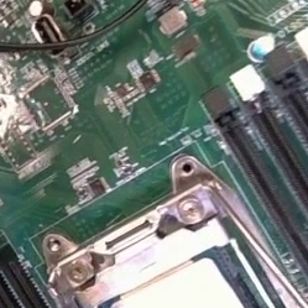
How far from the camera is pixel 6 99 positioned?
177 mm

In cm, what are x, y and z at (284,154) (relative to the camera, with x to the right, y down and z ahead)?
(4.1, 0.1, 16.7)

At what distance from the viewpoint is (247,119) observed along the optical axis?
0.545ft

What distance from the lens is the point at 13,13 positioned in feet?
0.569

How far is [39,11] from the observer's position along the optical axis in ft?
0.527

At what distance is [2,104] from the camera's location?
177 mm

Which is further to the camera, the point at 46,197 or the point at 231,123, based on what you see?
the point at 46,197

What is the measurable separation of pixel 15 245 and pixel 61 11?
0.287ft

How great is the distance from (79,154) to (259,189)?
0.062 meters

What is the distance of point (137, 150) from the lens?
0.174 meters

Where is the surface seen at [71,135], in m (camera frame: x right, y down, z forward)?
(-0.030, -0.007, 0.176)

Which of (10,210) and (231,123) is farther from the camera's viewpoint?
(10,210)

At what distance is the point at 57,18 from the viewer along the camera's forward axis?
0.563 feet

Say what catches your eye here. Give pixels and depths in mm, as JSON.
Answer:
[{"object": "socket", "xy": [124, 257], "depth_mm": 172}, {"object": "green motherboard", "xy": [72, 93], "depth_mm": 175}, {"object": "board", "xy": [72, 144], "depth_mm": 176}]

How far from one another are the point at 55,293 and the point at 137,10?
0.344 feet

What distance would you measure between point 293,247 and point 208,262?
0.092 ft

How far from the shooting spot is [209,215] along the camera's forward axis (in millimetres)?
168
